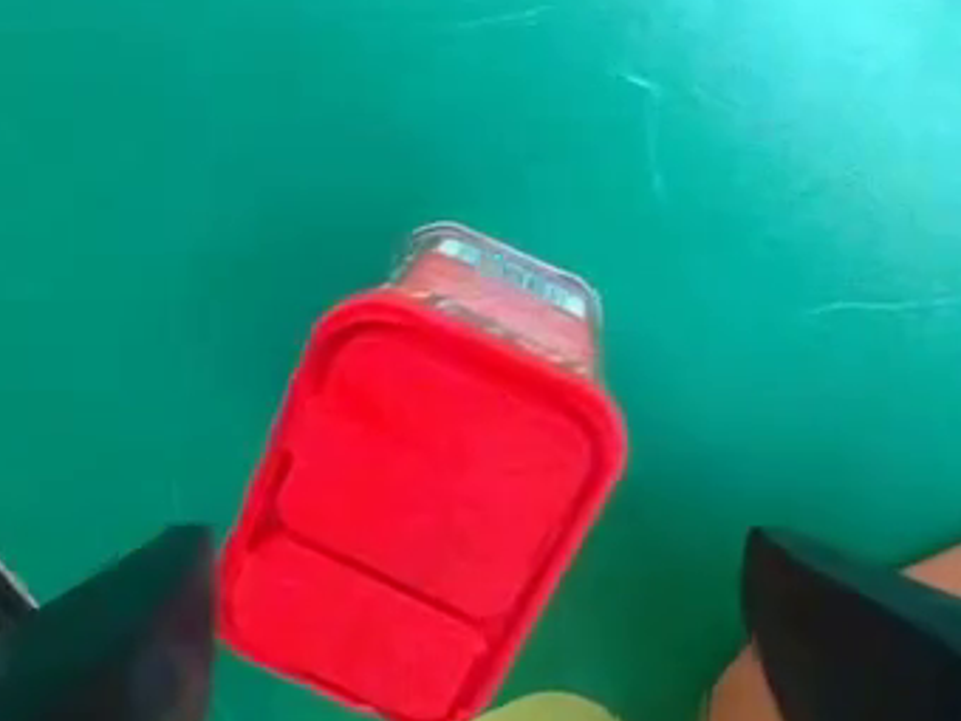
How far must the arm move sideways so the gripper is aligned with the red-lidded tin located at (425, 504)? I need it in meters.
0.007 to the left
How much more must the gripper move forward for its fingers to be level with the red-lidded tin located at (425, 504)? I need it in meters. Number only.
0.024
